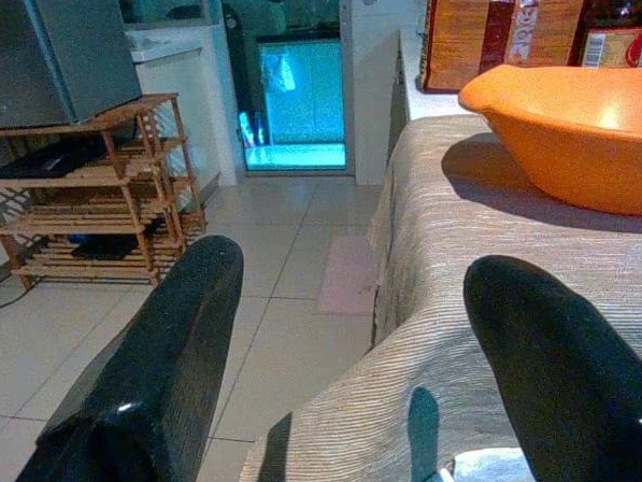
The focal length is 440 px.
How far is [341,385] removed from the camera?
19.4 cm

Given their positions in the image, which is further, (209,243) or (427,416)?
(427,416)

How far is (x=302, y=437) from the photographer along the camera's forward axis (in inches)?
7.73

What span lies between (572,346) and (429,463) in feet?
0.561

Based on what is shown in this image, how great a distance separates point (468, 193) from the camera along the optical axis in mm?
275

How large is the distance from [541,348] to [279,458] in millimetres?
163

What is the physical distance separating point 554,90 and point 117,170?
1306 millimetres

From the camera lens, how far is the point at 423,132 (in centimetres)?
40.3

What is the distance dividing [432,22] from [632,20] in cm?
20.8

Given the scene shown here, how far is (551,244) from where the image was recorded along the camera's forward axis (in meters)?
0.214

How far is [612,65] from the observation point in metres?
0.465

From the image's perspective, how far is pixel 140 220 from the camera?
4.913 feet

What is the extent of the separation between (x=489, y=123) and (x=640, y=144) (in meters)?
0.076

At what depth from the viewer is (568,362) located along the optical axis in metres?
0.067

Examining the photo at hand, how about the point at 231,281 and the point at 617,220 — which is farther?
the point at 617,220

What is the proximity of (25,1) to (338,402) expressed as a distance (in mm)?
1400

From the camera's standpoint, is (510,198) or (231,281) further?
(510,198)

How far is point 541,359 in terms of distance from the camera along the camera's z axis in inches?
2.89

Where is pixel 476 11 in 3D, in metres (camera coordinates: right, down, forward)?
(0.184, -0.271, 0.509)

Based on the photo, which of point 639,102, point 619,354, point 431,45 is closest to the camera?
point 619,354

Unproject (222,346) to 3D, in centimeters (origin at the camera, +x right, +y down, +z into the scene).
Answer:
(-2.0, 2.2, 9.0)

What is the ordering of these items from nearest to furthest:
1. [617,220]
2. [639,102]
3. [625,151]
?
1. [625,151]
2. [617,220]
3. [639,102]

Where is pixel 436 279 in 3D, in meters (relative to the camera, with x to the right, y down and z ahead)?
(0.052, 0.017, 0.196)
